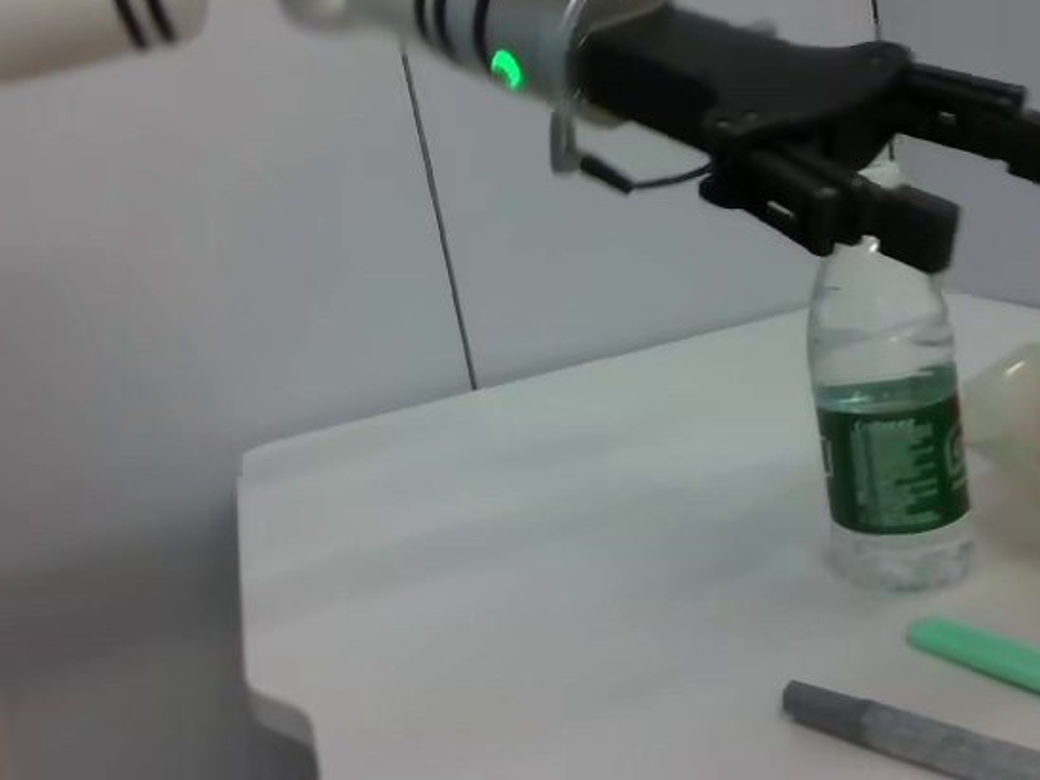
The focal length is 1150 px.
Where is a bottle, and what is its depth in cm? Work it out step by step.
Location: (883, 372)
Endpoints: (818, 421), (958, 408)
Size in pixels = √((958 − 818)² + (421 − 408)²) = 141 px
True size ≈ 5.6 cm
Distance = focal length × true size / size in pixels = 1150 × 5.6 / 141 = 45.7 cm
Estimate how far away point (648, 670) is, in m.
0.46
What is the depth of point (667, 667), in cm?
46.1
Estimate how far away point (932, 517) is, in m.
0.47
